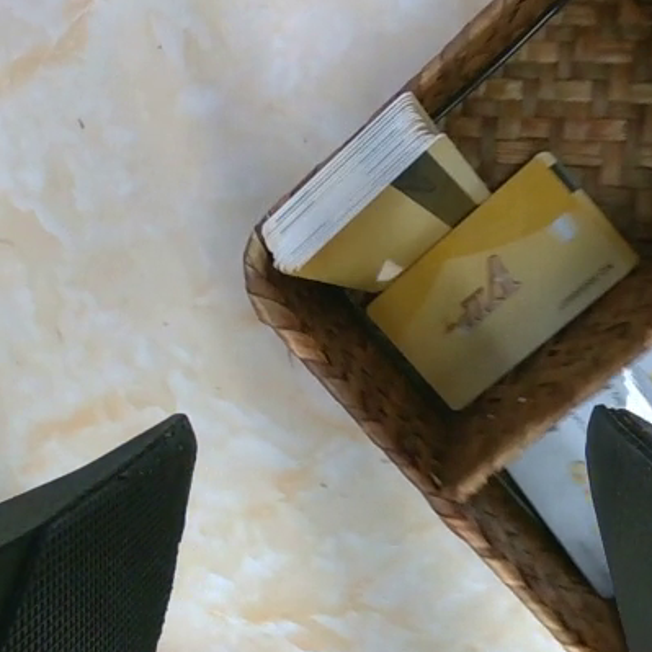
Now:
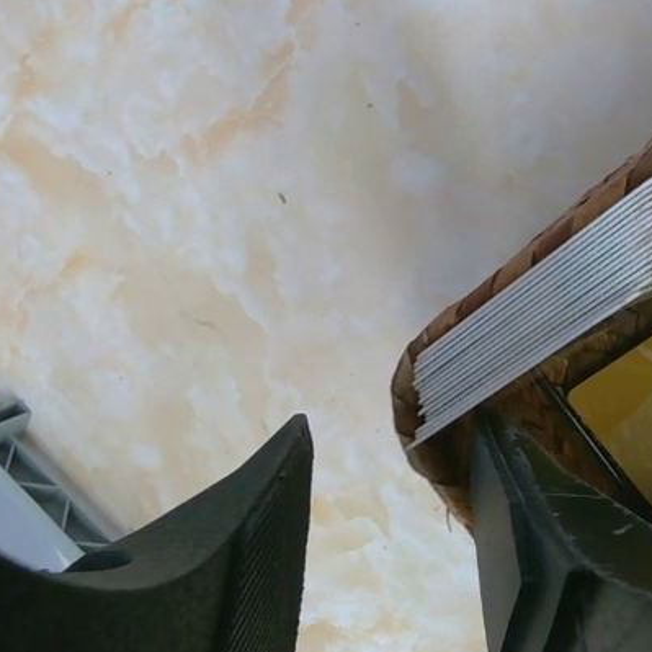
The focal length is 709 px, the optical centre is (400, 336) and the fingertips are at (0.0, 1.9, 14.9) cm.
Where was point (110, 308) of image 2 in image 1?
out of view
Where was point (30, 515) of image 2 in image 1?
out of view
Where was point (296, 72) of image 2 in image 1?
[96, 17]
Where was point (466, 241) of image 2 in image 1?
[240, 155]
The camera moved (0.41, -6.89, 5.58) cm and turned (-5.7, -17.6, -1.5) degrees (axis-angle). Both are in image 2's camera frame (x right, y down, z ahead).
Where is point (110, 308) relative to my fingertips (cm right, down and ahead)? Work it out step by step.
In image 1: out of view, so can't triangulate
Estimated depth ≈ 28.4 cm
Right of the camera = (x - centre x) · depth / focal length = (110 - 400) · 28.4 / 709 = -11.6 cm
Down from the camera = (y - centre y) · depth / focal length = (308 - 336) · 28.4 / 709 = -1.1 cm
Offset = (right, down, depth) - fingertips = (-11.6, -1.1, 28.4) - (0.0, 1.9, 14.9) = (-11.6, -3.0, 13.5) cm
Would the fingertips close on that exact spot? no
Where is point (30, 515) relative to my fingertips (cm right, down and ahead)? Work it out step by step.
In image 1: out of view, so can't triangulate
Estimated depth ≈ 30.7 cm
Right of the camera ≈ -16.2 cm
Down from the camera ≈ 7.8 cm
Offset = (right, down, depth) - fingertips = (-16.2, 7.8, 30.7) - (0.0, 1.9, 14.9) = (-16.2, 5.9, 15.8) cm
Would the fingertips close on that exact spot? no
